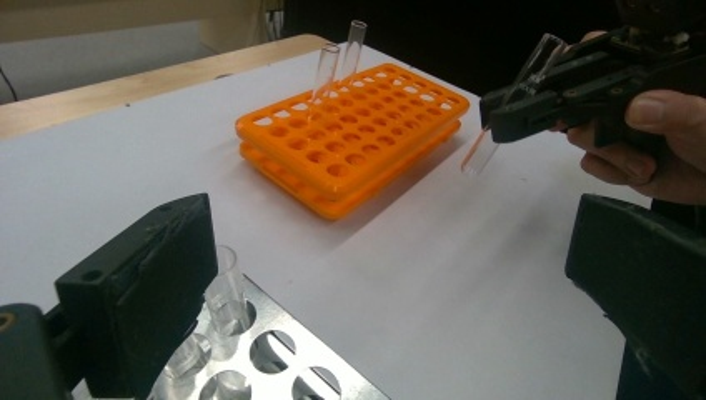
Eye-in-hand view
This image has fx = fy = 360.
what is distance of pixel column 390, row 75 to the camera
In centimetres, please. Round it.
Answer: 43
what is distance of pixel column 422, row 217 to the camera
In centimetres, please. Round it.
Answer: 33
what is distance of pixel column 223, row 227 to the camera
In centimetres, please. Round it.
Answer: 29
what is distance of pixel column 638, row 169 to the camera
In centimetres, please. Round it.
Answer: 25
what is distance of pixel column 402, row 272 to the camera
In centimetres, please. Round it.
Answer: 28
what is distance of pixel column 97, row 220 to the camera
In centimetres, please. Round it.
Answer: 27
